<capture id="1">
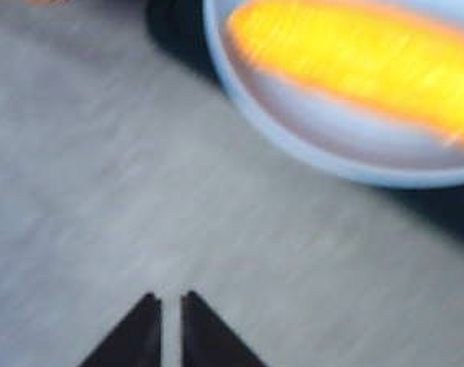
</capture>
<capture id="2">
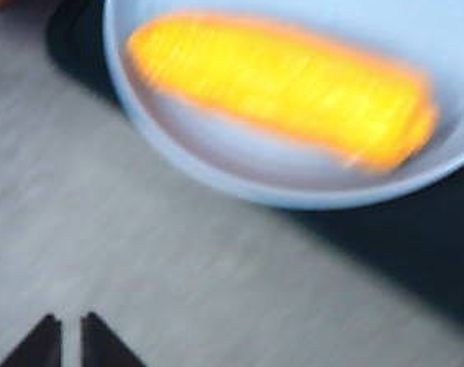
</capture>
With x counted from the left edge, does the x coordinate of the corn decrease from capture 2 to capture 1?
No
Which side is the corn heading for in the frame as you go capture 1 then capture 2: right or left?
Left
